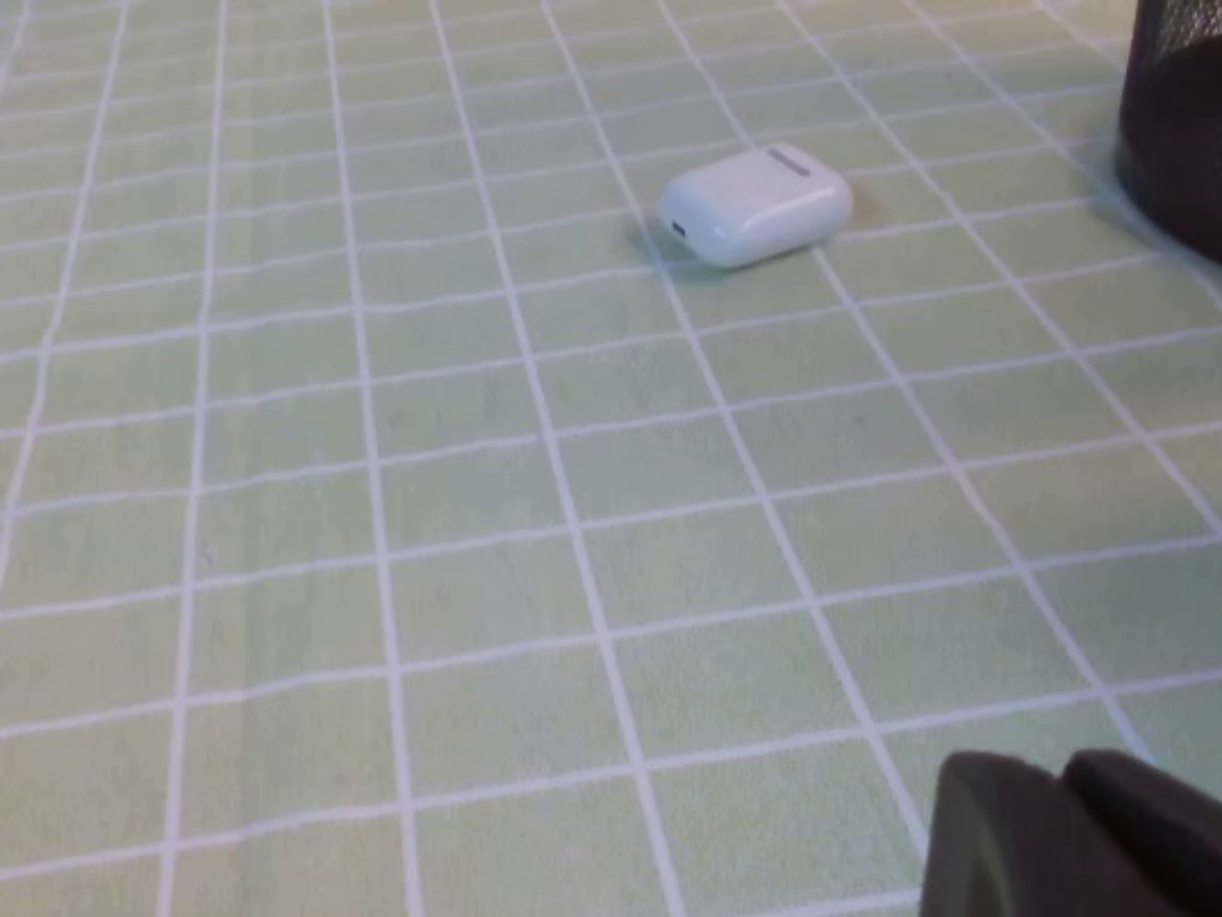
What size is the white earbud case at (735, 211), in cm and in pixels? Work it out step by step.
True span ≈ 5.5 cm
Edge pixels: (671, 233), (841, 177)
Span in pixels = √((841 - 671)² + (233 - 177)²) = 179 px
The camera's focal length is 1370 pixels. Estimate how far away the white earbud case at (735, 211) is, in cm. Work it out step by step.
Distance from the camera = focal length × true span / span in pixels = 1370 × 5.5 / 179 = 42.1 cm
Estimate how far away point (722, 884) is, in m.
0.262
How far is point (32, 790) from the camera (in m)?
0.298
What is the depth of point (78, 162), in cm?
54.1
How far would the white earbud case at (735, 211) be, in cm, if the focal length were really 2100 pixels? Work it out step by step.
Distance from the camera = focal length × true span / span in pixels = 2100 × 5.5 / 179 = 64.5 cm
